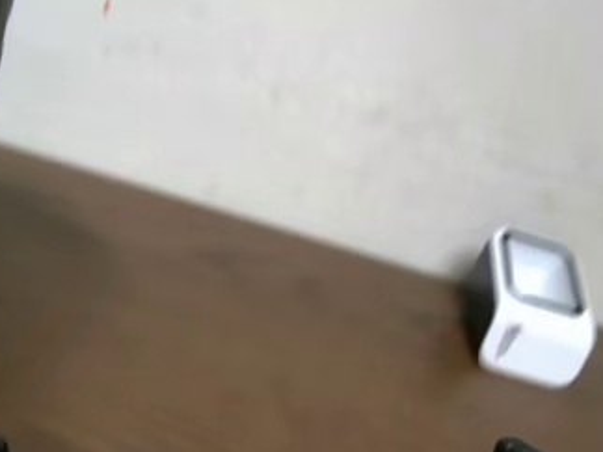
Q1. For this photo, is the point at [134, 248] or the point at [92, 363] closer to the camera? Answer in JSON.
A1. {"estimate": "point at [92, 363]"}

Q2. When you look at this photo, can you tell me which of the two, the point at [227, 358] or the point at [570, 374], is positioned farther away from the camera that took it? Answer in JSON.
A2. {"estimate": "point at [570, 374]"}

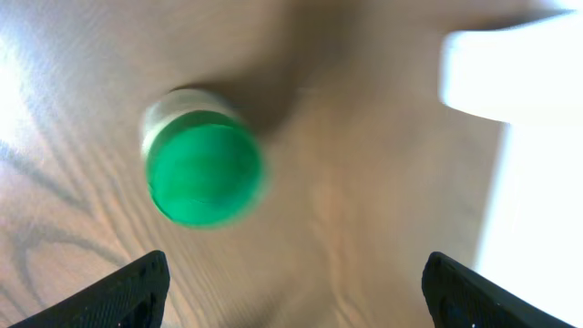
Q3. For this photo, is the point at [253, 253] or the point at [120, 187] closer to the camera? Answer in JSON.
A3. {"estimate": "point at [120, 187]"}

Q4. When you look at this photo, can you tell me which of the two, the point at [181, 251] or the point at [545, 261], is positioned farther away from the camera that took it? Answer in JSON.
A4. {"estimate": "point at [545, 261]"}

